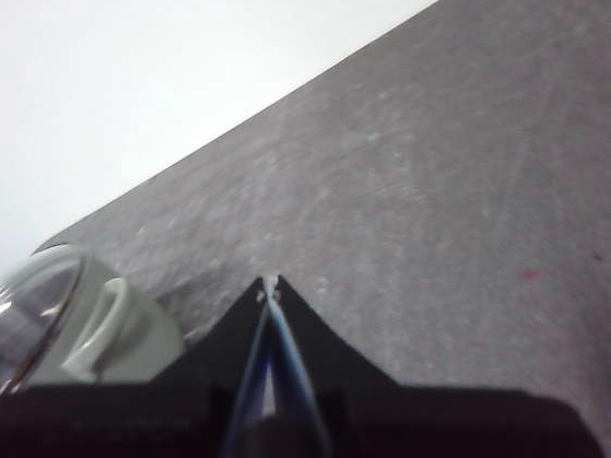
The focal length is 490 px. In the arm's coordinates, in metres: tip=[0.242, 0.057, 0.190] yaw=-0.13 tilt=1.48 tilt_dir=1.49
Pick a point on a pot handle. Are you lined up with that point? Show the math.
Pot handle: pixel (97, 337)
Going straight down, the gripper lands: below the picture
Offset right in the picture ~ -0.163 m
Offset up in the picture ~ 0.128 m
Picture right, in the arm's axes = (cos(yaw), sin(yaw)) = (cos(-0.13), sin(-0.13)) = (0.992, -0.130)
Picture up, in the arm's axes = (-sin(yaw), cos(yaw)) = (0.130, 0.992)
Move = offset right * picture right + offset up * picture up = -0.163 * (0.992, -0.130) + 0.128 * (0.130, 0.992) = (-0.145, 0.148) m
Target = tip + move = (0.242, 0.057) + (-0.145, 0.148) = (0.097, 0.205) m
Length of the move = sqrt((-0.145)**2 + 0.148**2) = 0.207 m
Lined up (within 0.02 m)? 0.207 >= 0.02, so no
